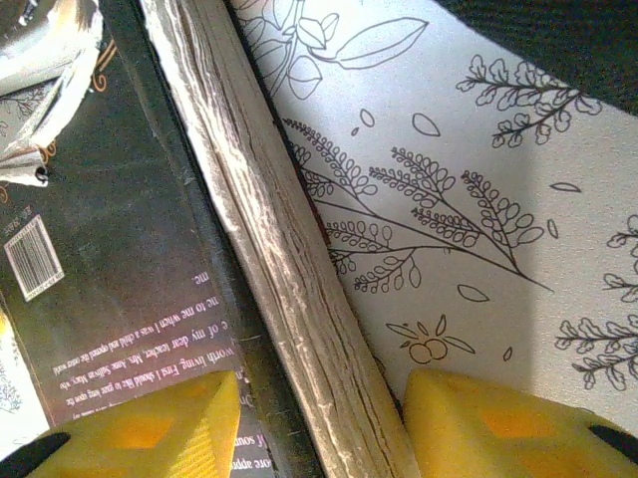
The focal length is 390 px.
How far would I have to move to get from the spot at (132,421) to the spot at (347,80) in a straight line?
A) 12.8 centimeters B) 5.2 centimeters C) 8.2 centimeters D) 3.4 centimeters
Answer: C) 8.2 centimeters
Find the distance between the spot at (111,213) and the camera.
A) 10.9 centimeters B) 7.0 centimeters C) 4.5 centimeters D) 17.0 centimeters
Answer: A) 10.9 centimeters
Please estimate how far the spot at (560,26) lies from the spot at (607,131).
Answer: 2.1 centimeters
